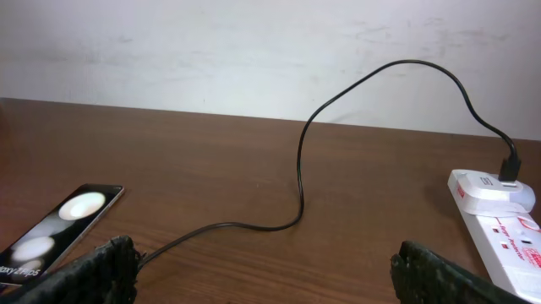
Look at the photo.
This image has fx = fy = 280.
If the hand keeps moving straight where it points, how far until the fingertips are level with the white adapter at (494, 203) (cm)? Return JSON.
=> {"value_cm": 18.2}
The white adapter at (494, 203) is to the right of the end effector, true? Return JSON.
=> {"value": true}
